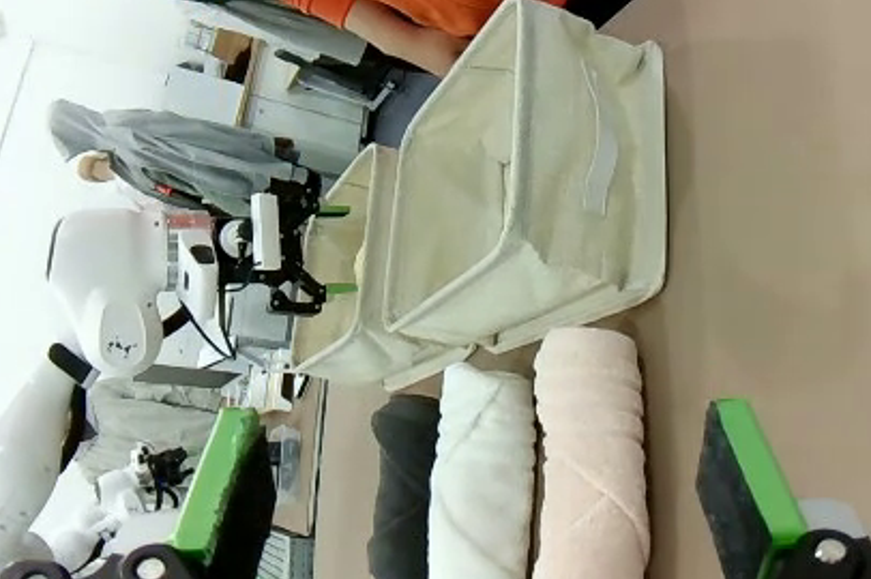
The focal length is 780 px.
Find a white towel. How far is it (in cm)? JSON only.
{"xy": [481, 492], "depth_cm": 61.6}
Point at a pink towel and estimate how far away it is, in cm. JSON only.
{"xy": [588, 483], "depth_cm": 49.1}
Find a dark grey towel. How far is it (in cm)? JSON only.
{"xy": [402, 496], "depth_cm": 75.5}
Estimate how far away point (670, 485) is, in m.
0.50
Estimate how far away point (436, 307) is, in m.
0.62
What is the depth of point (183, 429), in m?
3.29
